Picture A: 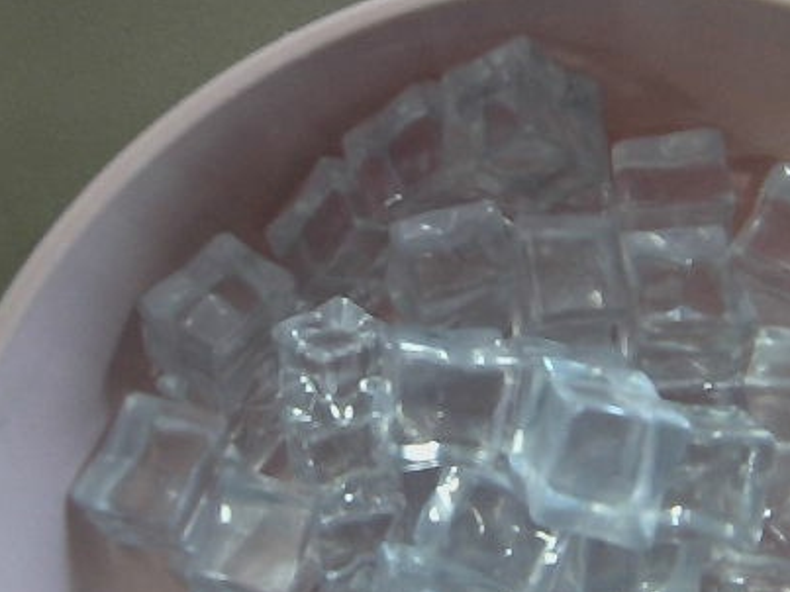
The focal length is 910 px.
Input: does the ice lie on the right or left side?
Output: left
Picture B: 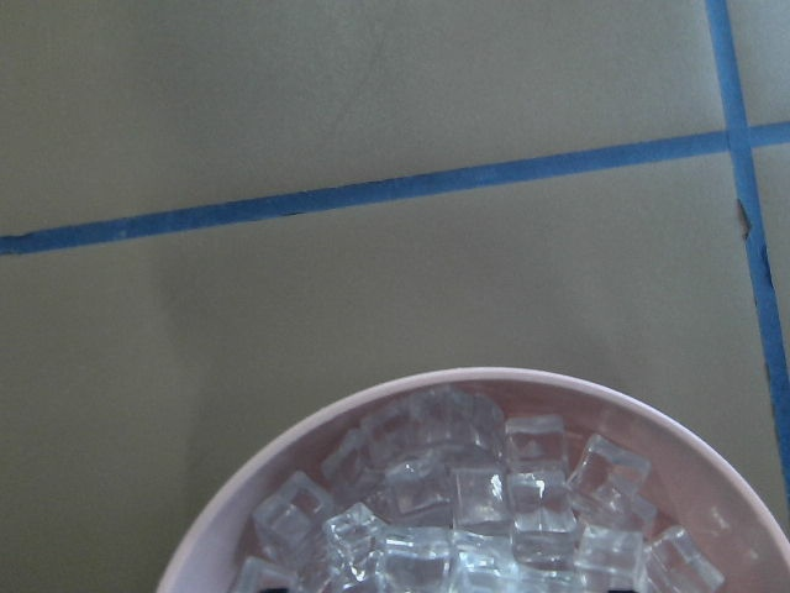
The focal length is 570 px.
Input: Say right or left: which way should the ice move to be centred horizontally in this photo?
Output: left
